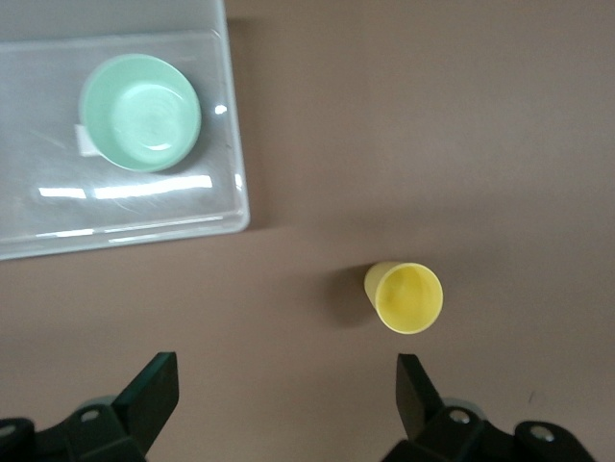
- If I add a logo on one half, which half keeps it off the cup near column 405, row 291, left or right?
- left
- If the hand sits mid-frame, which side of it, right or left, has more room to spare because of the green bowl near column 139, row 110?
- right
